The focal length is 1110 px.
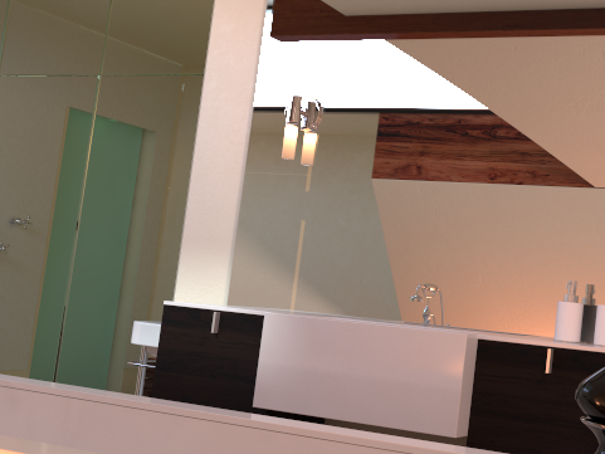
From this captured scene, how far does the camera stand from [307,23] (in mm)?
3771

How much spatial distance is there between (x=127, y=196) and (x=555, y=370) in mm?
3016

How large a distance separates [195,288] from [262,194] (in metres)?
0.41

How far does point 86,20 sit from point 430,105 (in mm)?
2744

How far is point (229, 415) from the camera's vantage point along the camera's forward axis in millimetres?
2259

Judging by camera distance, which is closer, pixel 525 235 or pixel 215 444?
pixel 215 444

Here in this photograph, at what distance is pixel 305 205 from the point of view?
12.0 ft

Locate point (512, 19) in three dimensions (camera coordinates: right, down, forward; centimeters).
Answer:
(65, -64, 340)

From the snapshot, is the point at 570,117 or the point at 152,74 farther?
the point at 152,74

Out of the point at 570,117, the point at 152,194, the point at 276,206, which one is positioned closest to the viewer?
the point at 570,117

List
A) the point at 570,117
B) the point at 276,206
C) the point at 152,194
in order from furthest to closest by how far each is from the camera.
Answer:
the point at 152,194
the point at 276,206
the point at 570,117

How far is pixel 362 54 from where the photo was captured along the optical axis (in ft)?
12.0

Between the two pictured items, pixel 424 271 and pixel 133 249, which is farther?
pixel 133 249

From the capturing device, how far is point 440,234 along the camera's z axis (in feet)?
11.2

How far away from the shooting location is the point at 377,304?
3.50m

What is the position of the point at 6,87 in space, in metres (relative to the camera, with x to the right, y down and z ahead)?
(-1.53, -0.73, 5.90)

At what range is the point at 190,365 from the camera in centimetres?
338

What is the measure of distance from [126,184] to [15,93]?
0.91m

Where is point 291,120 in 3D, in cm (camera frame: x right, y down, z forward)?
(-4, -35, 365)

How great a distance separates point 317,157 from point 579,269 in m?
0.96

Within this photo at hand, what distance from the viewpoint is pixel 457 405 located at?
2.86m

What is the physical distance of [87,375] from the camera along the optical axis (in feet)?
17.7

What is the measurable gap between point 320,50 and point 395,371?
1.26 m
